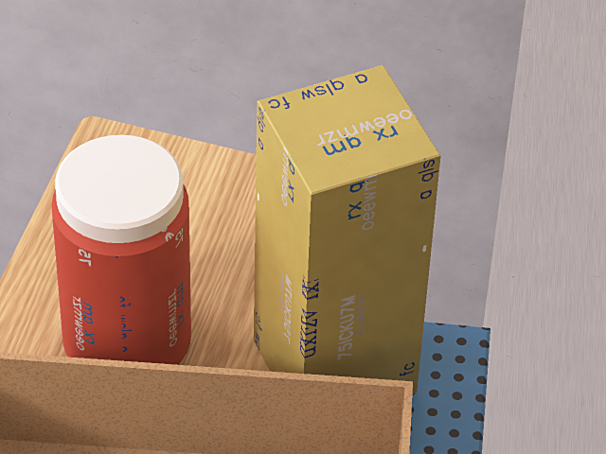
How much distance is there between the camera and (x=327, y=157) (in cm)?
116.8

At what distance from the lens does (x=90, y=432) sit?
1.277m

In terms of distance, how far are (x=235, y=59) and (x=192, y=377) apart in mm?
479

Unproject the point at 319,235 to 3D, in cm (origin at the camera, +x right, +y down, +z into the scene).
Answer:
(0.8, 0.4, 117.8)

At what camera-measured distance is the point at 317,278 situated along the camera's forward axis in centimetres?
120.3

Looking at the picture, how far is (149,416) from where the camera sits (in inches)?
49.68

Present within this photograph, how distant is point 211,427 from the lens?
4.152 ft

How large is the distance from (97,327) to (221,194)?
6.66 inches

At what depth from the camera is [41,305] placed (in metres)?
1.353

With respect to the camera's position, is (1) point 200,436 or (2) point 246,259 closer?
(1) point 200,436

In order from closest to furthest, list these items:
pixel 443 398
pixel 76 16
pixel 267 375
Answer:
pixel 267 375 → pixel 443 398 → pixel 76 16

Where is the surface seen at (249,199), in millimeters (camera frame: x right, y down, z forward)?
(-32, -17, 1411)

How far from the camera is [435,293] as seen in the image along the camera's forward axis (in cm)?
183.9

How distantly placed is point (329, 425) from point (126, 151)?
0.592 feet

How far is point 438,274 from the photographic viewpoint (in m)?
1.822

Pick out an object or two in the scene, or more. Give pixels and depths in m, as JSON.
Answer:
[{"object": "box", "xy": [343, 229], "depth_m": 1.182}]

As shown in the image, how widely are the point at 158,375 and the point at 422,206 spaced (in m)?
0.167

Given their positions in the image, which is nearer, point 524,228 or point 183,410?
point 183,410
